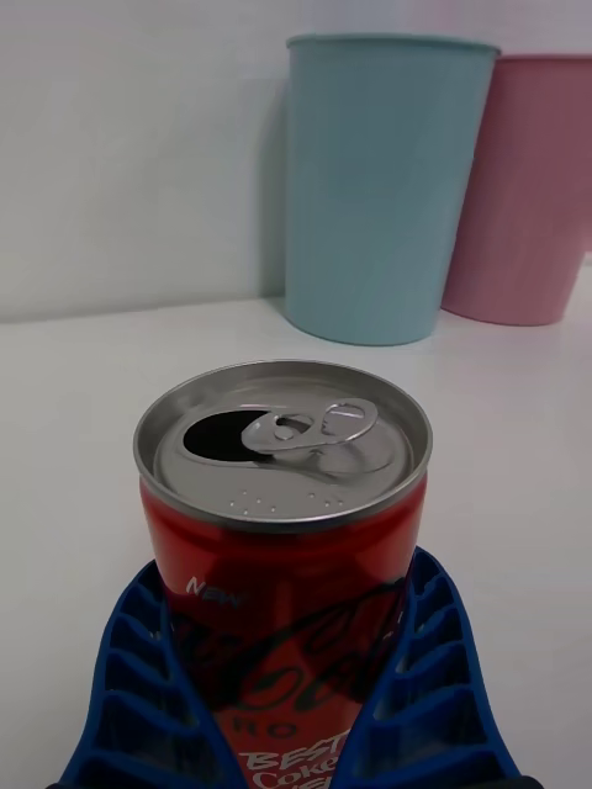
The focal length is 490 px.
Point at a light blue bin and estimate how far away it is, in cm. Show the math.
Pixel: (381, 157)
Edges: (390, 344), (393, 36)
Size in the image = √((393 - 390)² + (344 - 36)²) = 308 px
Physical size ≈ 22.3 cm
Distance = focal length · physical size / size in the image = 490 · 22.3 / 308 = 35.5 cm
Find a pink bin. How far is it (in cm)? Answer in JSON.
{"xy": [524, 228], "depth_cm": 44.1}
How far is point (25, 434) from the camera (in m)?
0.290
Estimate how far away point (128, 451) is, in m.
0.279
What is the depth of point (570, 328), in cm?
48.3
